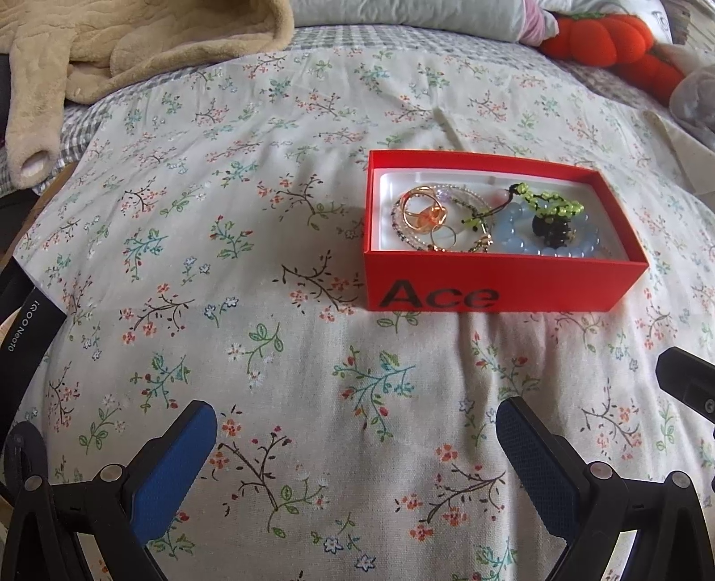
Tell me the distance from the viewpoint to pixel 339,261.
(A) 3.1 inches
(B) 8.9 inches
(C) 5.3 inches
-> B
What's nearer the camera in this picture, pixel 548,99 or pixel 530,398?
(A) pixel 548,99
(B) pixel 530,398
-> B
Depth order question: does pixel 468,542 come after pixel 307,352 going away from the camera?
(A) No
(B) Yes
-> A
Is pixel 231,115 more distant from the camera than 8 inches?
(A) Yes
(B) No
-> A
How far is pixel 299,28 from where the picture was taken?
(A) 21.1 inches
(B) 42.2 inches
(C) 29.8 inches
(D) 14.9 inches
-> A
